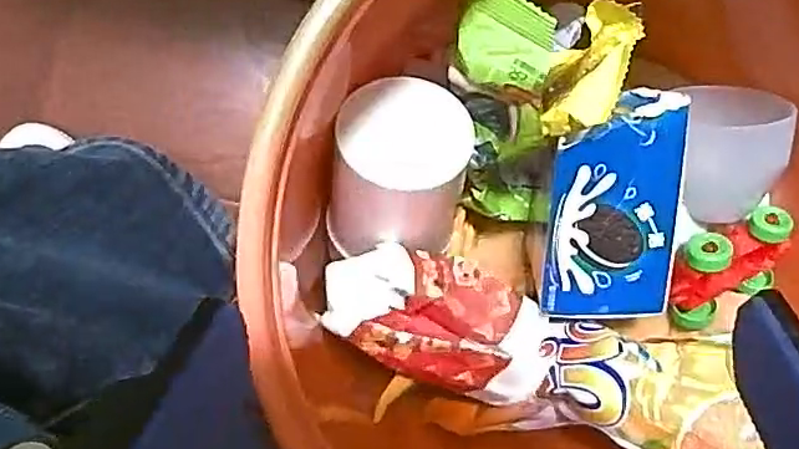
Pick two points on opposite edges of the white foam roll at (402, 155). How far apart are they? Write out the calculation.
Physical size: about 5.2 cm
Opposite edges: (396, 241), (409, 76)
Size in the image = sqrt((409 - 396)^2 + (241 - 76)^2) = 166 px
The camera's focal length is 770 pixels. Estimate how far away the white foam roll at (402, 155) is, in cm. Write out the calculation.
Distance = focal length * physical size / size in the image = 770 * 5.2 / 166 = 24.1 cm
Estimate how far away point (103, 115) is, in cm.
41.5
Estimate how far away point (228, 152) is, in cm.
42.7
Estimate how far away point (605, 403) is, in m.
0.247
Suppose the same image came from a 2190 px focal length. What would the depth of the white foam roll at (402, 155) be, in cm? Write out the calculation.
Distance = focal length * physical size / size in the image = 2190 * 5.2 / 166 = 68.6 cm
